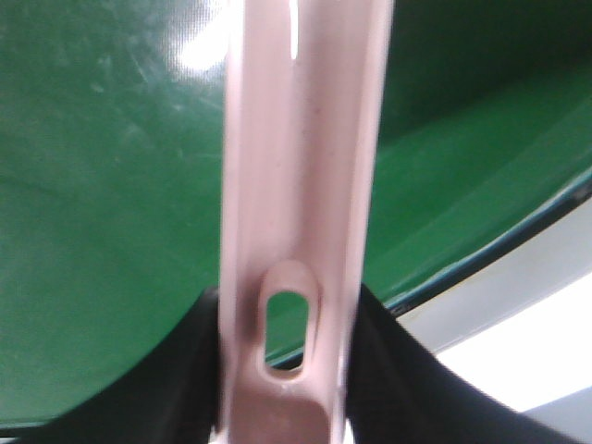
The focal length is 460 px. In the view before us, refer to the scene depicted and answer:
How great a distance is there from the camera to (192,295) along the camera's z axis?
0.857ft

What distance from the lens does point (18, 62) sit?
19.2 cm

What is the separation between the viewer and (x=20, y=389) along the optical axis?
1.177ft

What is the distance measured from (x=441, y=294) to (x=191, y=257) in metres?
0.127

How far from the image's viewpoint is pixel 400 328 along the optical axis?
0.297 feet

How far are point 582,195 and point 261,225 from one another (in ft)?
0.495

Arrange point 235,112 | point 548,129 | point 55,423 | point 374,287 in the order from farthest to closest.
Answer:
point 374,287 → point 548,129 → point 235,112 → point 55,423

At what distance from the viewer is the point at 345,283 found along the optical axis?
0.328 ft

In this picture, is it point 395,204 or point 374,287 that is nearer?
point 395,204

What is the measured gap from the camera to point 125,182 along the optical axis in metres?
0.220

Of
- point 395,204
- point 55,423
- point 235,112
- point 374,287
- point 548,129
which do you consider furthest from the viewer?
point 374,287

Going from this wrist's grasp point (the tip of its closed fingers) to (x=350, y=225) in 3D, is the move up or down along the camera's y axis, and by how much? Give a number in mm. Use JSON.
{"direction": "up", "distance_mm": 25}

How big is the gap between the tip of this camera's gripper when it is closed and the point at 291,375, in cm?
2.2

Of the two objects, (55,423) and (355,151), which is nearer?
(55,423)

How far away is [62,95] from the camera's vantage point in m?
0.198

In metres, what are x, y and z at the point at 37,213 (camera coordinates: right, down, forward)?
(-0.128, 0.005, 0.241)

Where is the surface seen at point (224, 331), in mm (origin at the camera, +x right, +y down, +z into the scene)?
(-13, 28, 99)

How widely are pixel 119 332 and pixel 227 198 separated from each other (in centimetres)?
22.9

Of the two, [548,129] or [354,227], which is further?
[548,129]

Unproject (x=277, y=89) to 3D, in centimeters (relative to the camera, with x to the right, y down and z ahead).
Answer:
(-0.1, -2.5, 10.0)

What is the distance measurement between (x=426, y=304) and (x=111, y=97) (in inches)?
6.80

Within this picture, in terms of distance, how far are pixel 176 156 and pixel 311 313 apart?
12.6 centimetres

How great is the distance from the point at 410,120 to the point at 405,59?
2.4cm

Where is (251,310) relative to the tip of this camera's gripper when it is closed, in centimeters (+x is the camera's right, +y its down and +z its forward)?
(-0.8, -0.5, -1.5)

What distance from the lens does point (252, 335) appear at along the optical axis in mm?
89

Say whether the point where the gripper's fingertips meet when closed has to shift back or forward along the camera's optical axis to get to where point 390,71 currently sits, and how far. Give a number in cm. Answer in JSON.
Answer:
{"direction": "forward", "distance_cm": 5.0}

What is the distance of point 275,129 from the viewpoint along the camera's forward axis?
0.103m
